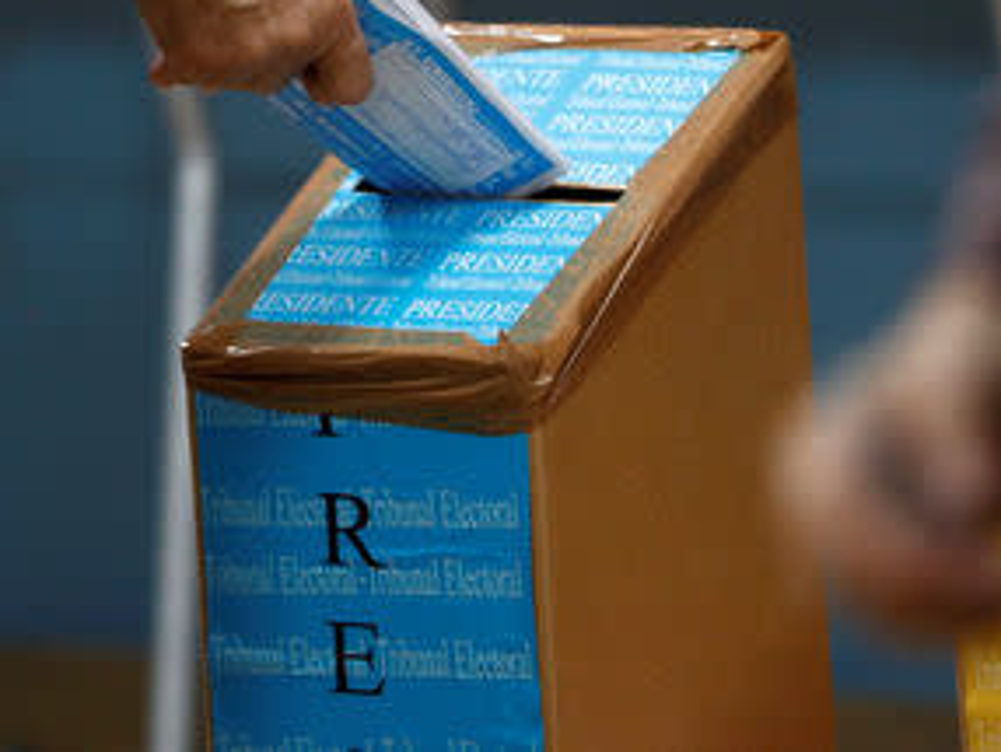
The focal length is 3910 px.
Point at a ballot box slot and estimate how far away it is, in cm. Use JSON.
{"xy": [540, 197], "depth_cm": 187.3}
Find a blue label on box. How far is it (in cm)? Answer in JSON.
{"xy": [425, 264], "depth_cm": 182.6}
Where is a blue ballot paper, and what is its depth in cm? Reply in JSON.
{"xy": [425, 110], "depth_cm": 181.4}
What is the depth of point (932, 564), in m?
1.12
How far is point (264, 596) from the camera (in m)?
1.83
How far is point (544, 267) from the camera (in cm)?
180.4
